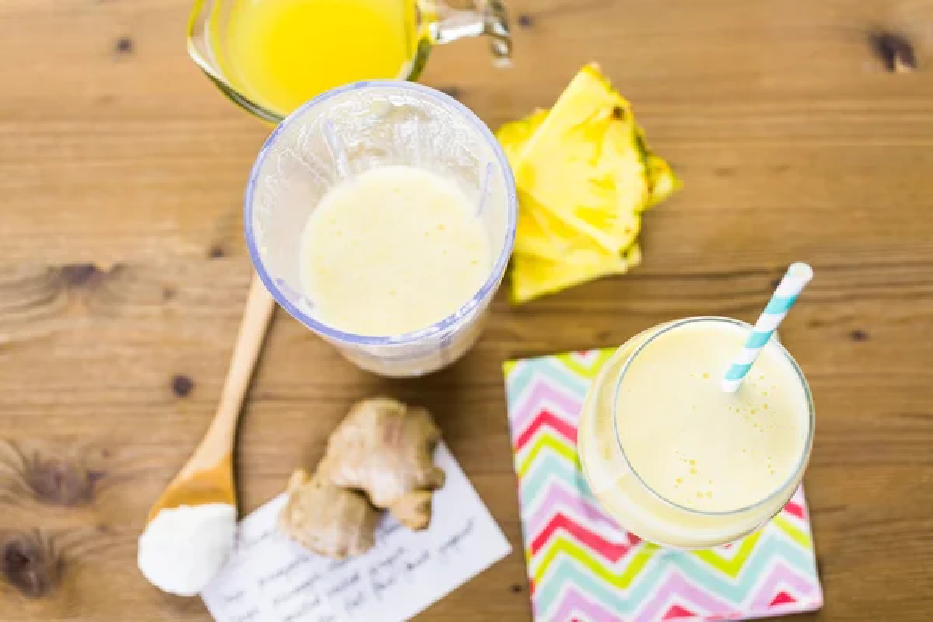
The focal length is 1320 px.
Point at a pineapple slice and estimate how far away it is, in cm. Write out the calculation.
Pixel: (587, 178)
Endpoints: (552, 293), (602, 78)
Size in pixels = √((602 − 552)² + (293 − 78)²) = 221 px
True size ≈ 10.1 cm
Depth = focal length × true size ÷ size in pixels = 1320 × 10.1 ÷ 221 = 60.3 cm
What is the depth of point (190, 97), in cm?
64.3
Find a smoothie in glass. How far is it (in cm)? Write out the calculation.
Pixel: (695, 436)
Endpoints: (583, 470), (810, 398)
Size in pixels = √((810 − 583)² + (470 − 398)²) = 238 px
True size ≈ 9.7 cm
Depth = focal length × true size ÷ size in pixels = 1320 × 9.7 ÷ 238 = 53.8 cm
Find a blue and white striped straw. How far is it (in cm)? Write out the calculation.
Pixel: (767, 324)
Endpoints: (725, 391), (804, 263)
Size in pixels = √((804 − 725)² + (391 − 263)²) = 150 px
True size ≈ 5.5 cm
Depth = focal length × true size ÷ size in pixels = 1320 × 5.5 ÷ 150 = 48.4 cm
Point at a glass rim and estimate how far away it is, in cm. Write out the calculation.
Pixel: (420, 331)
Endpoints: (246, 232), (517, 201)
Size in pixels = √((517 − 246)² + (232 − 201)²) = 273 px
True size ≈ 11.0 cm
Depth = focal length × true size ÷ size in pixels = 1320 × 11.0 ÷ 273 = 53.2 cm
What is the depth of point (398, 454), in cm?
58.8
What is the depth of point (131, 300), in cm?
63.0
